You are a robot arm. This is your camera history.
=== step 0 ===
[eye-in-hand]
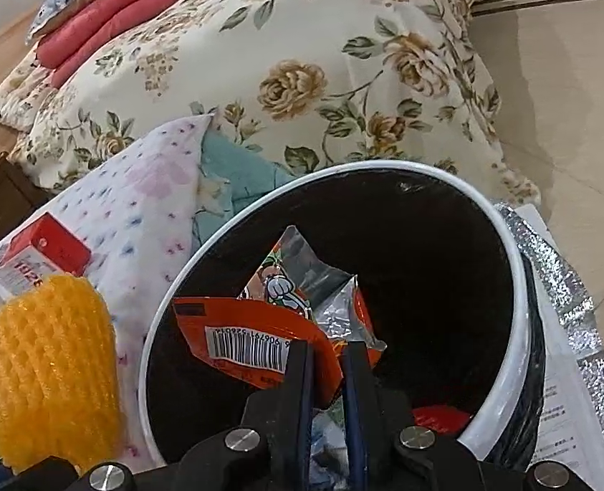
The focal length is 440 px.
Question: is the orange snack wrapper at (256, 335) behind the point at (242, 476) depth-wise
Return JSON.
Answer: {"answer": true}

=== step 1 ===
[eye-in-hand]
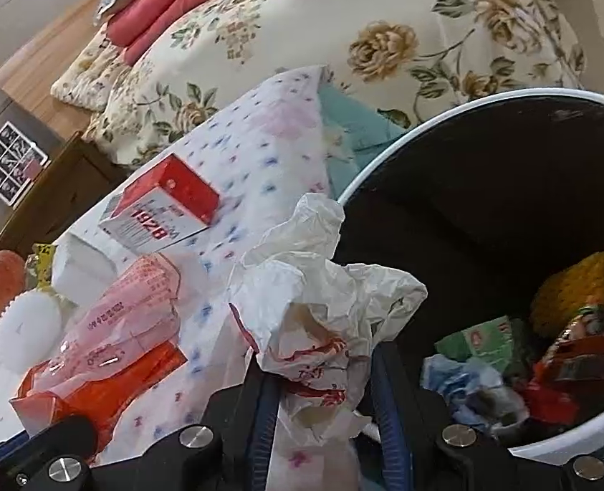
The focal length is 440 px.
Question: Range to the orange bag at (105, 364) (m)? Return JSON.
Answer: {"answer_m": 0.162}

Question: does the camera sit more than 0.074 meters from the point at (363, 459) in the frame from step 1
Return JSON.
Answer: {"answer": true}

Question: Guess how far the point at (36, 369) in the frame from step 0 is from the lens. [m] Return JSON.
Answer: {"answer_m": 0.138}

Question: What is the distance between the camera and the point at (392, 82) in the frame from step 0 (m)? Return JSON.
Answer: {"answer_m": 0.730}

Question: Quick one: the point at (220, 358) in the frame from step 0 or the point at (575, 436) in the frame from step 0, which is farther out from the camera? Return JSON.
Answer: {"answer": "point at (575, 436) in the frame from step 0"}

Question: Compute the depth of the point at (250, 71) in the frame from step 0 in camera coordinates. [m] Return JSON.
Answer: {"answer_m": 0.844}

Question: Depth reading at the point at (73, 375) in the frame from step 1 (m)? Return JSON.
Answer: {"answer_m": 0.158}

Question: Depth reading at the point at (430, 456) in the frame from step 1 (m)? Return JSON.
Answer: {"answer_m": 0.075}

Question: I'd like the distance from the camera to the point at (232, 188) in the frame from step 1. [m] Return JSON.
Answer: {"answer_m": 0.305}

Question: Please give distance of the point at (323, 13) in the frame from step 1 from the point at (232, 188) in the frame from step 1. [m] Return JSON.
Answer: {"answer_m": 0.663}

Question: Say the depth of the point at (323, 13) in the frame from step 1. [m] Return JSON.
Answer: {"answer_m": 0.805}

